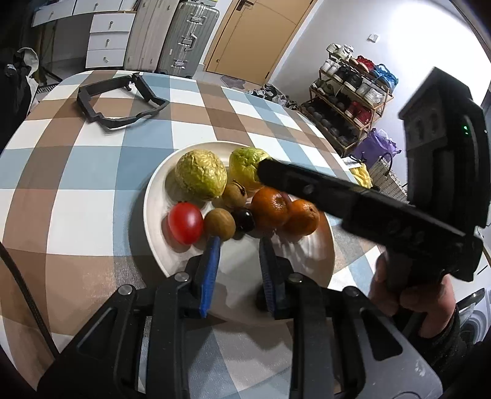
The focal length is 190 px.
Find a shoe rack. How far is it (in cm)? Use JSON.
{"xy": [377, 111], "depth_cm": 116.7}
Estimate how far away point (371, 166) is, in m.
1.09
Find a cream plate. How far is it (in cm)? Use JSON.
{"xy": [311, 255], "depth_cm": 19.3}
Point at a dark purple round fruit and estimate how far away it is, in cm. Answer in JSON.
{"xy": [242, 216], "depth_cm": 16.4}
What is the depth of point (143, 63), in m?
1.11
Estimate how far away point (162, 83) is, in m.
0.32
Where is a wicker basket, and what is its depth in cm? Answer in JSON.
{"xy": [382, 176], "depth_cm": 84.9}
